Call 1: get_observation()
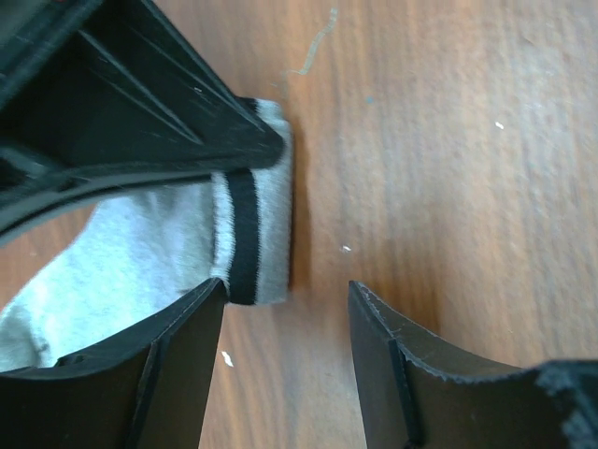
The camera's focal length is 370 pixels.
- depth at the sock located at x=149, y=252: 201 millimetres.
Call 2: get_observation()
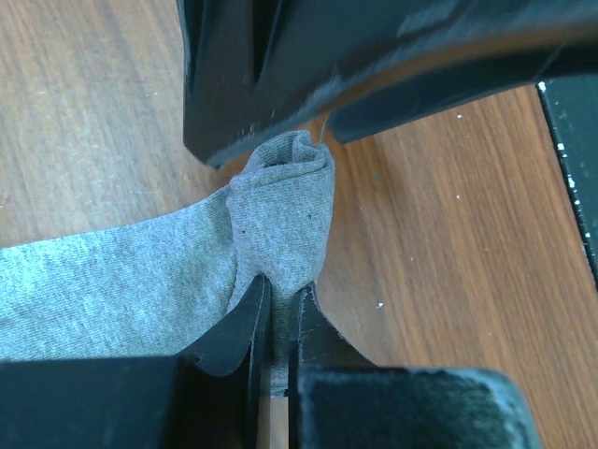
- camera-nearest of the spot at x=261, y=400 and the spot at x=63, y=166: The spot at x=261, y=400.
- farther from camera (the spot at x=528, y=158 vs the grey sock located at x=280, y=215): The spot at x=528, y=158.
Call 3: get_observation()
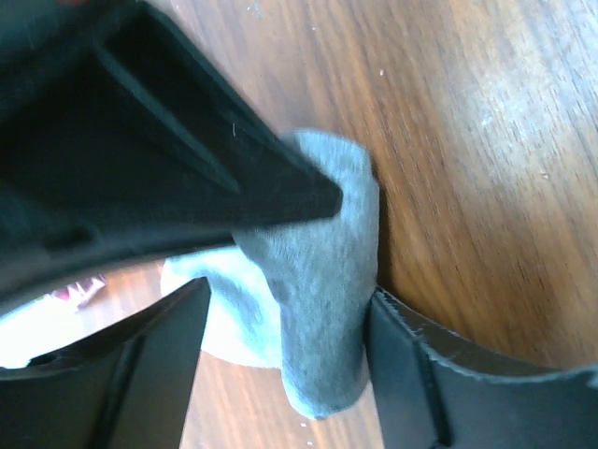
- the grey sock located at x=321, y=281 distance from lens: 115 millimetres.
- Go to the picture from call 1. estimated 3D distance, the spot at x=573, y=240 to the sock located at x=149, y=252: 197 millimetres.
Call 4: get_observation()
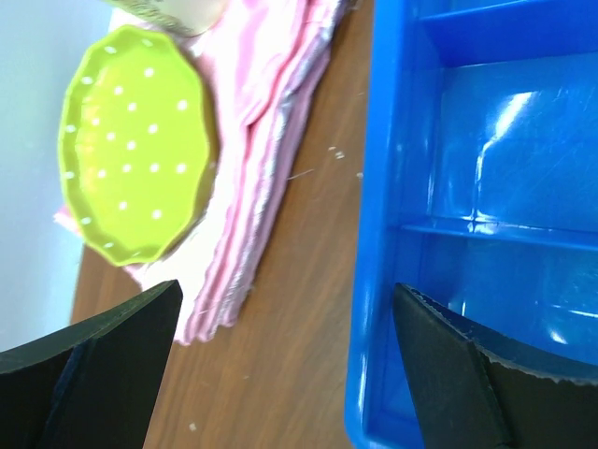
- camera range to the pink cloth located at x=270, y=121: 218 millimetres.
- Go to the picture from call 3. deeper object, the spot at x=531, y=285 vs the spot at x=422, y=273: The spot at x=422, y=273.
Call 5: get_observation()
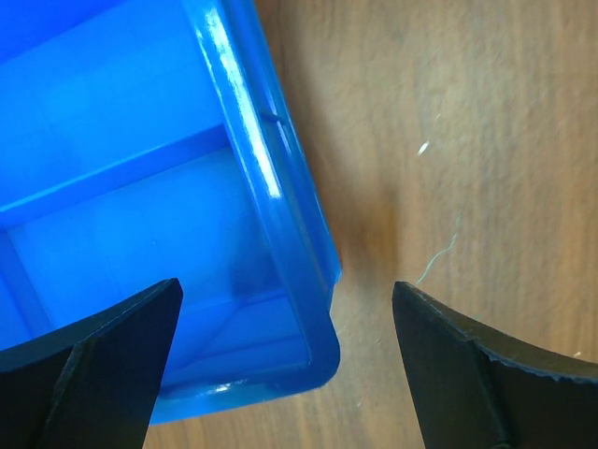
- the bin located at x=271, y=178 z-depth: 110 millimetres.
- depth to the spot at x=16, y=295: 217 millimetres.
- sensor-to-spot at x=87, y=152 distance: 200 millimetres.
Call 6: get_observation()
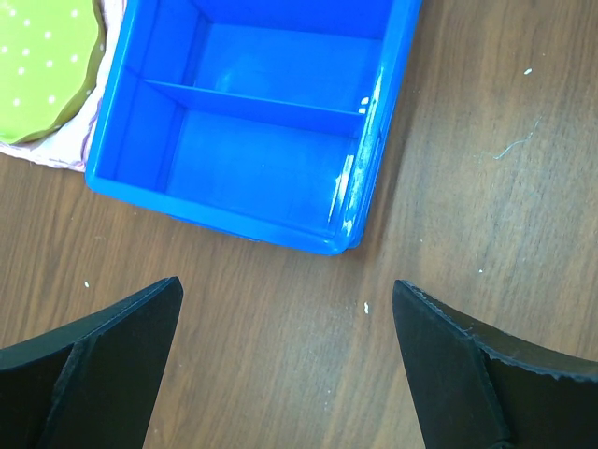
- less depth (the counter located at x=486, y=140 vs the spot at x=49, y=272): The counter located at x=486, y=140.
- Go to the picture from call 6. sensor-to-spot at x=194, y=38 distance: 321 millimetres.
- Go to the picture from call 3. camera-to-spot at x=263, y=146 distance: 115 millimetres.
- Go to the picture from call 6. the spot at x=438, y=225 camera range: 276 millimetres.
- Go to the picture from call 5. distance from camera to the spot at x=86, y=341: 84 millimetres.
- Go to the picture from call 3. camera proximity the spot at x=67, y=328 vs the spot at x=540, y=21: The spot at x=540, y=21.
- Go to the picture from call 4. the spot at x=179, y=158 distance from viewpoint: 285 millimetres.
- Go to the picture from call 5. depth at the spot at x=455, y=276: 186 millimetres.
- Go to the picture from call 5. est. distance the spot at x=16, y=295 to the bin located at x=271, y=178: 203 millimetres.
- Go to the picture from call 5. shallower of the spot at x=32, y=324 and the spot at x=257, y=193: The spot at x=257, y=193.
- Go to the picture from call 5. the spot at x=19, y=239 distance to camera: 218 millimetres.
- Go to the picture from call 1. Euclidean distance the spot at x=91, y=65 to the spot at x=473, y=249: 150 millimetres.
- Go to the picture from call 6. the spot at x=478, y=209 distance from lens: 270 millimetres.
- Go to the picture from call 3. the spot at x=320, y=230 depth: 117 millimetres.
